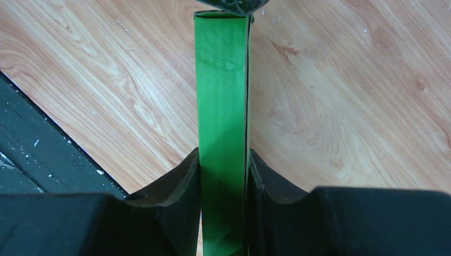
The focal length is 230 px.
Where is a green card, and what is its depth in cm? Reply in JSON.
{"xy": [221, 29], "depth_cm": 9.7}
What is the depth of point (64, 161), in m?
0.23
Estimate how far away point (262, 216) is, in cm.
6.8
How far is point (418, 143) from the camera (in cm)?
19.2
